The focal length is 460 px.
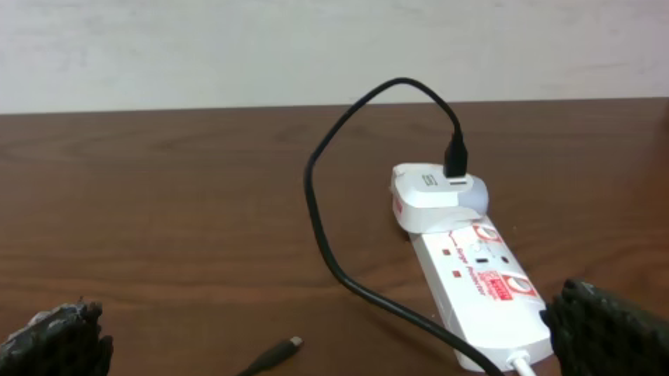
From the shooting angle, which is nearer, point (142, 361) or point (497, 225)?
point (142, 361)

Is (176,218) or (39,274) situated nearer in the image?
(39,274)

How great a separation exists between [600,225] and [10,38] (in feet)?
2.211

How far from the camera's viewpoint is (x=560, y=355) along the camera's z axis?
0.097m

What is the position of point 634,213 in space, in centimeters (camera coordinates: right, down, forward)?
(26.8, 2.3, 41.9)

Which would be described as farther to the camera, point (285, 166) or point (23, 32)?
point (23, 32)

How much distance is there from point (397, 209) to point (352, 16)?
0.288 metres

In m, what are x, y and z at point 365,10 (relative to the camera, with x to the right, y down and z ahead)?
(0.037, -0.216, 0.548)

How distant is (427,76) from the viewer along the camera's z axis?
604mm

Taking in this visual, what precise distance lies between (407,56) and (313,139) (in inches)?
6.84

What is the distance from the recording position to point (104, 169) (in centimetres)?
46.3

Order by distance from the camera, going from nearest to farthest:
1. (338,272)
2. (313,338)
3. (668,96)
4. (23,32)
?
1. (313,338)
2. (338,272)
3. (23,32)
4. (668,96)

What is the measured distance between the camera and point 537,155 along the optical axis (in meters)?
0.506

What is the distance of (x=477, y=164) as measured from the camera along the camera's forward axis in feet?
1.592

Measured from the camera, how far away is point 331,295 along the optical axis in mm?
329

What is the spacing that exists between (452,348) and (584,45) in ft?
1.616

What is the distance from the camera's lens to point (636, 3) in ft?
1.895

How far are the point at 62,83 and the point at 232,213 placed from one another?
34.3 cm

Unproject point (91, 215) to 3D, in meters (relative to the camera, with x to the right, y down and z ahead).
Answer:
(-0.217, 0.025, 0.397)

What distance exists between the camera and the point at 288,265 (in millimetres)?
352

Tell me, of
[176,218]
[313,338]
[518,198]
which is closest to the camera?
[313,338]

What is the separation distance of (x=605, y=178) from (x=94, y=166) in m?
0.527

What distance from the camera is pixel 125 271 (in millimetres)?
342
